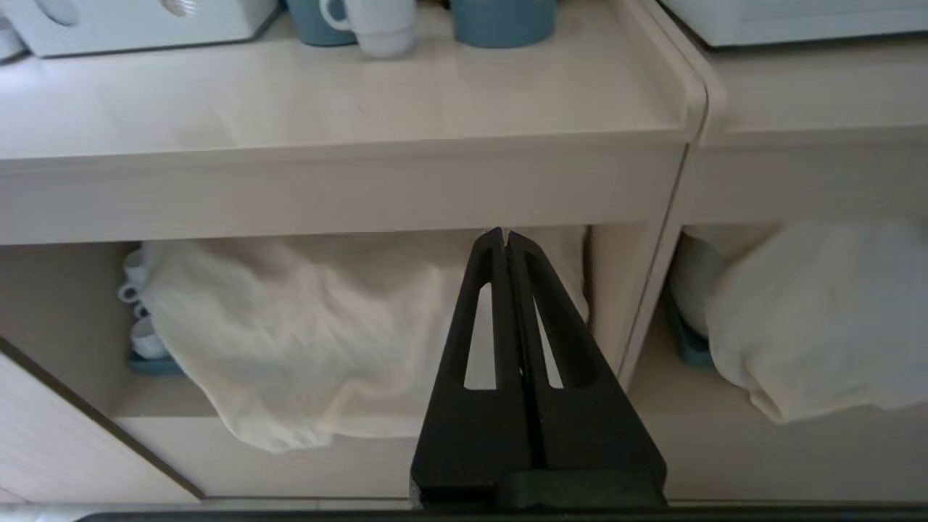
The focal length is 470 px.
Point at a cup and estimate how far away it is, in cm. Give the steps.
Location: (394, 37)
Edge pixels: (336, 29), (414, 29)
Span in the image = 414 − 336 = 78 px
Actual span ≈ 8.1 cm
Distance = focal length × actual span ÷ span in the image = 470 × 8.1 ÷ 78 = 48.8 cm
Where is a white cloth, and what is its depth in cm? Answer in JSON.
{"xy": [301, 317], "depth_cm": 70.6}
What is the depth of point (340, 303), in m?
0.684
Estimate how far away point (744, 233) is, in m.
0.619
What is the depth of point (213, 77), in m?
0.499
